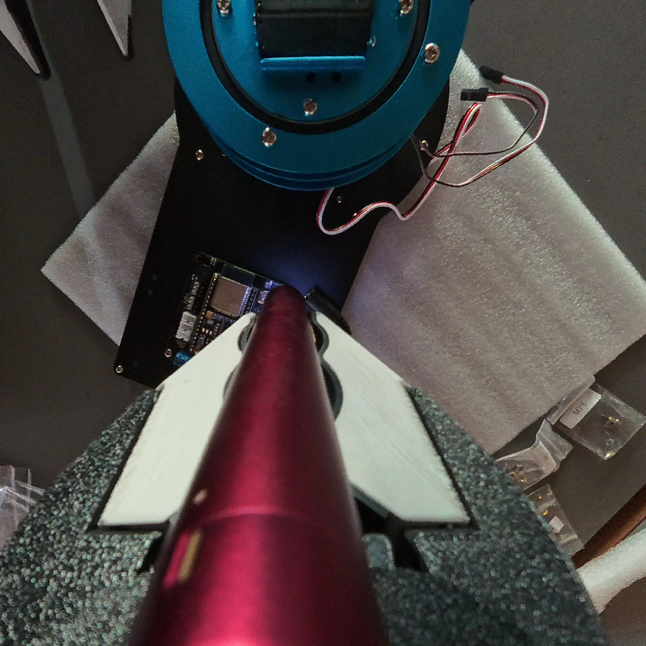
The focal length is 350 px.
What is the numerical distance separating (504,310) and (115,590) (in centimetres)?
25.8

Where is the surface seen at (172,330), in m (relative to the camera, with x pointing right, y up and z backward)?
(-0.094, -0.006, -0.209)

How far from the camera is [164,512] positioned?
0.191 feet

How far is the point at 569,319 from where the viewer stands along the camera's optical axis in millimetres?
254

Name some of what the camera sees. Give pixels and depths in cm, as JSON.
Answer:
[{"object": "slim magenta metal screwdriver", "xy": [267, 502], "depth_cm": 5.1}]

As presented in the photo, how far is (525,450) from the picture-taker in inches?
9.89

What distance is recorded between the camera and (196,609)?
39 mm

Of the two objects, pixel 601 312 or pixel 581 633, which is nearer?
pixel 581 633

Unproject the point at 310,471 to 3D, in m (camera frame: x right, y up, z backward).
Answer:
(-0.003, -0.026, -0.060)

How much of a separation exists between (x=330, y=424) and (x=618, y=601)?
0.364 m

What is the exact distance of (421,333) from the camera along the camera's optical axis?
0.810ft

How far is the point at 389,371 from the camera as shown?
0.102 meters

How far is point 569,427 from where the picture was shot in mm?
263

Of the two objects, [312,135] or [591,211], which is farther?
[591,211]

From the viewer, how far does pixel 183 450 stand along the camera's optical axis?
7.1cm

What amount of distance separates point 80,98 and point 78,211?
6.8 cm

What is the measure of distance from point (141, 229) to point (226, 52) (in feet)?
0.396

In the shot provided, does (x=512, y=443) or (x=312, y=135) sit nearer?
(x=312, y=135)
